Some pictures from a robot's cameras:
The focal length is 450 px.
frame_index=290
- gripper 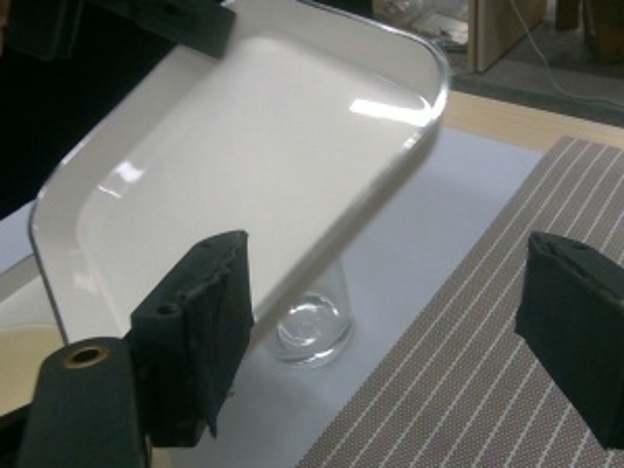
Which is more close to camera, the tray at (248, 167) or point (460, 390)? The tray at (248, 167)
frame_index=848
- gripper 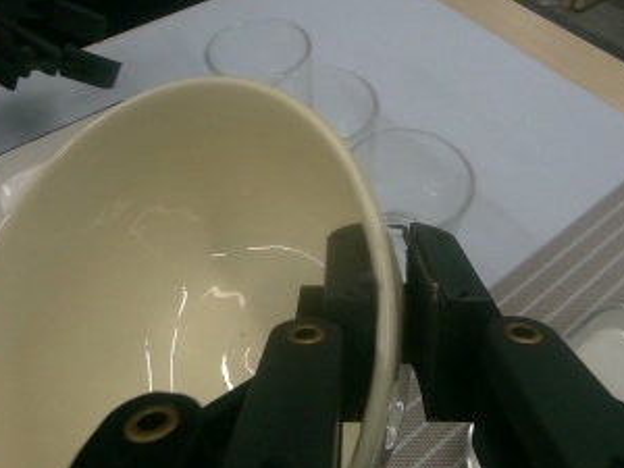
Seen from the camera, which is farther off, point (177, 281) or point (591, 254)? Point (591, 254)
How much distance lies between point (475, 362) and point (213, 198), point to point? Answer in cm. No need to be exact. 11 cm
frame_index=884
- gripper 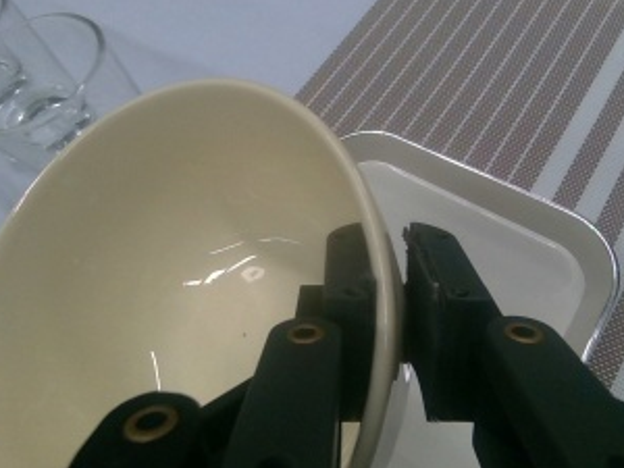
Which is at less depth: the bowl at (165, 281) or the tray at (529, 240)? The bowl
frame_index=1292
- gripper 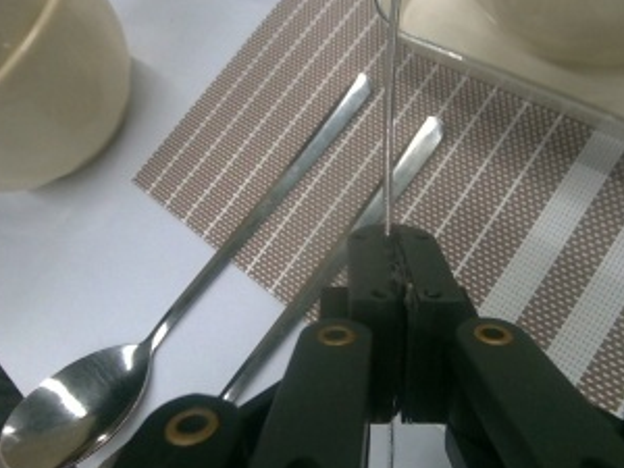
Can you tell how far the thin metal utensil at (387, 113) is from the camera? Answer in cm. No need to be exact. 17 cm
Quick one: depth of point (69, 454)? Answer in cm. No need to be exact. 15 cm
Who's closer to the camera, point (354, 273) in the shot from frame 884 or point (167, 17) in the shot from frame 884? Point (354, 273) in the shot from frame 884
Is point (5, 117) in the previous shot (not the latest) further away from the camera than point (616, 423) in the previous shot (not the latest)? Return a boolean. True
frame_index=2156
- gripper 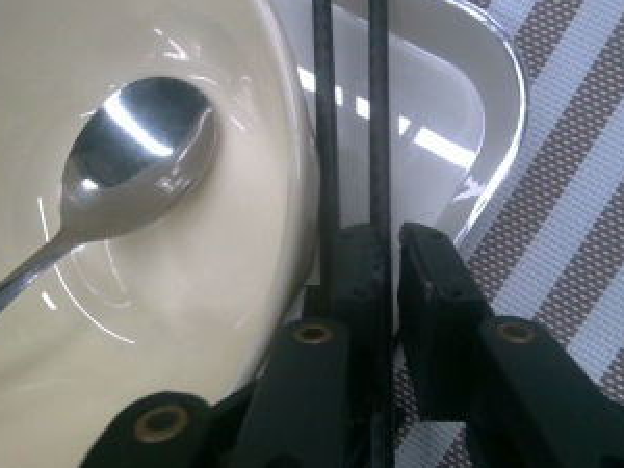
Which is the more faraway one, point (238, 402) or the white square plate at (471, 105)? The white square plate at (471, 105)
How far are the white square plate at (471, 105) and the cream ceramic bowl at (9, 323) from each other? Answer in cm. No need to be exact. 14 cm
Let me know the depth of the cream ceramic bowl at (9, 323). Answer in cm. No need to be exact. 13 cm
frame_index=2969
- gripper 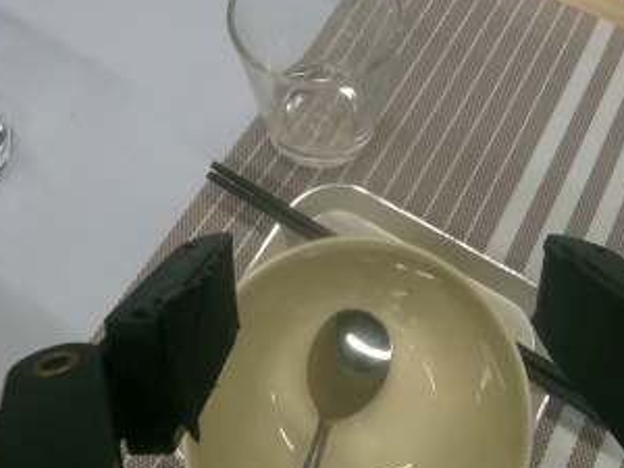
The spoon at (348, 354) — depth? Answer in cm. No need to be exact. 20 cm
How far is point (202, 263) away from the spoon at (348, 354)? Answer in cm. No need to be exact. 13 cm
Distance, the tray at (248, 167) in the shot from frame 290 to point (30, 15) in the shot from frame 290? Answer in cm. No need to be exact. 11 cm
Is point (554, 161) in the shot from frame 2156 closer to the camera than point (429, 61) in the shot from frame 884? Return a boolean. True
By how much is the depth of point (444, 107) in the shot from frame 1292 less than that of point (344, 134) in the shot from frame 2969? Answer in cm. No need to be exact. 6 cm
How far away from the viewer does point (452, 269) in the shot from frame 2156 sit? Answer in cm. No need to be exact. 8 cm
